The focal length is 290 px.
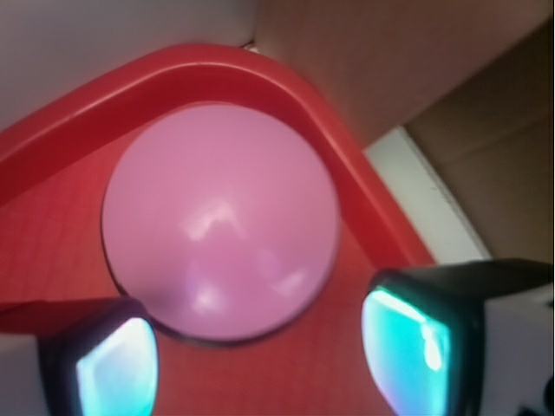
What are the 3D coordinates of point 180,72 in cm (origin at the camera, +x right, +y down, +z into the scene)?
(-3.1, -5.3, 10.5)

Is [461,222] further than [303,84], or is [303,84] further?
[461,222]

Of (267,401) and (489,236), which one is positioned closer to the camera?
(267,401)

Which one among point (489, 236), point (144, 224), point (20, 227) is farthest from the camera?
point (489, 236)

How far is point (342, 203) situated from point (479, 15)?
7.4 cm

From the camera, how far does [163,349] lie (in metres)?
0.10

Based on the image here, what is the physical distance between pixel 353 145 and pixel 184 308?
0.266ft

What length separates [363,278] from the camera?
4.66 inches

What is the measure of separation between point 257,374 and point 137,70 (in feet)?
0.40

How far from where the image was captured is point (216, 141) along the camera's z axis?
84mm

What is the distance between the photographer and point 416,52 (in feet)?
0.23

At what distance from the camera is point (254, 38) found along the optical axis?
4.92 inches

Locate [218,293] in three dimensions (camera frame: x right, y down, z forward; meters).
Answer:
(-0.012, 0.022, 0.077)

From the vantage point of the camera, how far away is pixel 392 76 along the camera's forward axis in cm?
8.0

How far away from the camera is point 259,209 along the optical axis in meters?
0.08

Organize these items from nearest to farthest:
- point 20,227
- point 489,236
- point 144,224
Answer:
1. point 144,224
2. point 20,227
3. point 489,236

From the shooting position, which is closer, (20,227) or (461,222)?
(20,227)

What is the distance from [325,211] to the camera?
87mm

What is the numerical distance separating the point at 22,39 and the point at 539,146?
171 millimetres

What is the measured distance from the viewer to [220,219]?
80mm

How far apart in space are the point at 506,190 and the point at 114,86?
0.16m

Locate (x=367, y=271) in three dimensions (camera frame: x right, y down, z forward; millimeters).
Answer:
(43, 25, 119)
